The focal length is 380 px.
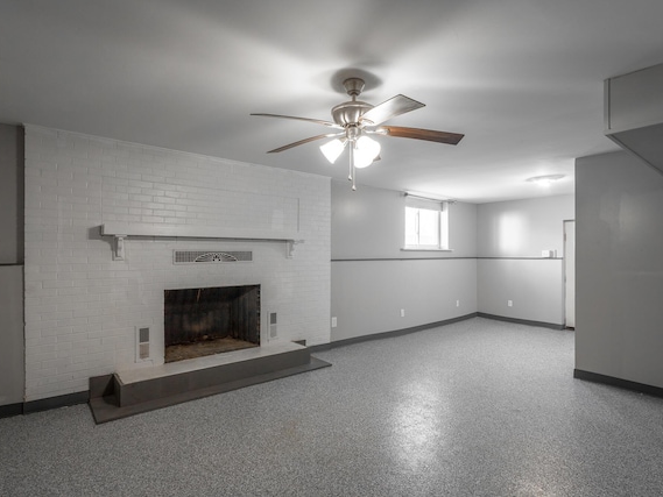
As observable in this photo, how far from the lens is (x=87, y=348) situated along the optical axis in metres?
3.43

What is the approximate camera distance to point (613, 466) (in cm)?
236

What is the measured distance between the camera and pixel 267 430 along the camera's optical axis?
286 cm

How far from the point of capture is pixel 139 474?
230 cm

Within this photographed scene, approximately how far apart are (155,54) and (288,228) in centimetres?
294

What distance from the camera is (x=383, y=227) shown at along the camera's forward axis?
5.95 metres

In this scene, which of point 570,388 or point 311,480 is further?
point 570,388

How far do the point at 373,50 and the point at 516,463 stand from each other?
8.60ft

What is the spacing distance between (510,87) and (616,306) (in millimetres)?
2731

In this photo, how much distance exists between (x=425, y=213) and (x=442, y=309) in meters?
1.78

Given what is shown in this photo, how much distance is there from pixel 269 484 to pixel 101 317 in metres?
2.32

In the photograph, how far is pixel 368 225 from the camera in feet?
18.9

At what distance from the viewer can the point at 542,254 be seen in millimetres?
6649

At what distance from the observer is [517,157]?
4.06m

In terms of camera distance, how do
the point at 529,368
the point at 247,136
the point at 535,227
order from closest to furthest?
the point at 247,136 → the point at 529,368 → the point at 535,227

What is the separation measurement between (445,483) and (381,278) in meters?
3.78

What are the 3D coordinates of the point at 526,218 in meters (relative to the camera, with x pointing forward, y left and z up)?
(6.89, -3.60, 0.56)

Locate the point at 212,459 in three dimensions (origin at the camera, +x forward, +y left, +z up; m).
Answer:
(2.47, 0.77, -1.38)

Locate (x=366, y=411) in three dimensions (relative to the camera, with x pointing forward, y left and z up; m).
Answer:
(3.19, -0.30, -1.38)

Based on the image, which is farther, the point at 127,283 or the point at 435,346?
the point at 435,346

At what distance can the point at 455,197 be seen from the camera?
22.4ft

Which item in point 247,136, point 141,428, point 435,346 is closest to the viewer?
point 141,428
